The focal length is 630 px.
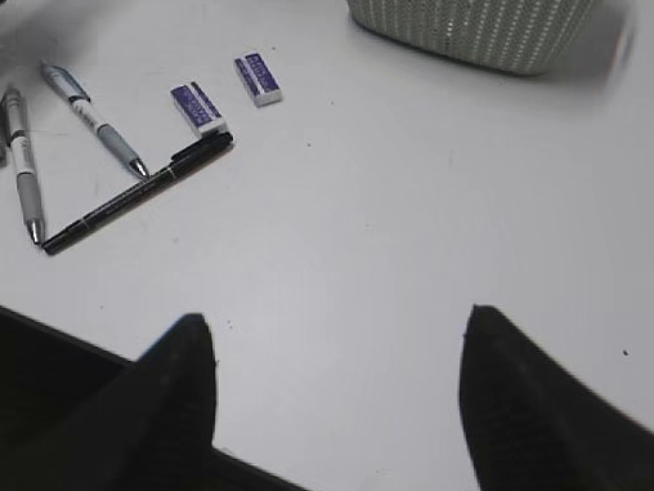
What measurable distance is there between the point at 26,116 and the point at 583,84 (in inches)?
16.02

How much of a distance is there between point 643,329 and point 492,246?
0.096m

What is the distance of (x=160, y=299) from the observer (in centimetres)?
37.3

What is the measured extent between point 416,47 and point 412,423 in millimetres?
298

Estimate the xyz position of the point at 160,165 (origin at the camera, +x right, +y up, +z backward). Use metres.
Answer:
(-0.112, 0.054, -0.428)

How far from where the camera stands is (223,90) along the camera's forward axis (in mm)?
466

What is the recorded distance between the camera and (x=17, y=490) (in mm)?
68

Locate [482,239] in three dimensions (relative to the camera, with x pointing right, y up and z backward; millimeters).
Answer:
(97, 4, -393)

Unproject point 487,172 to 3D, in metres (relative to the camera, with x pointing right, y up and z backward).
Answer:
(0.108, 0.050, -0.423)

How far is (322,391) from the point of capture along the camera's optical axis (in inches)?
13.47

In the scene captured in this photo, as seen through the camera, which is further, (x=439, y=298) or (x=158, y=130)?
(x=158, y=130)

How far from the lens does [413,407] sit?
13.24 inches

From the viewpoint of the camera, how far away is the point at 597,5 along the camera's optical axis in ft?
1.370

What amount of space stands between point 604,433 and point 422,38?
43.7 cm

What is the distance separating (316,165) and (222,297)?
0.114 m

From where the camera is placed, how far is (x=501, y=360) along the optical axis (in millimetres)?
97

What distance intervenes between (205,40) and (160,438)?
0.453 meters

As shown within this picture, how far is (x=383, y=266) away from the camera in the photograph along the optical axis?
1.257ft

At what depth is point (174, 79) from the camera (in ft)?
1.549

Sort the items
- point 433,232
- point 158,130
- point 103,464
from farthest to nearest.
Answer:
point 158,130 → point 433,232 → point 103,464

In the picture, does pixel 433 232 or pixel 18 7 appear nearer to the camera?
pixel 433 232

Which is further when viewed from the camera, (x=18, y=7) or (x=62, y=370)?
(x=62, y=370)

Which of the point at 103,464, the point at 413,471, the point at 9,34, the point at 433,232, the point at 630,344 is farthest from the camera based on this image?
the point at 9,34
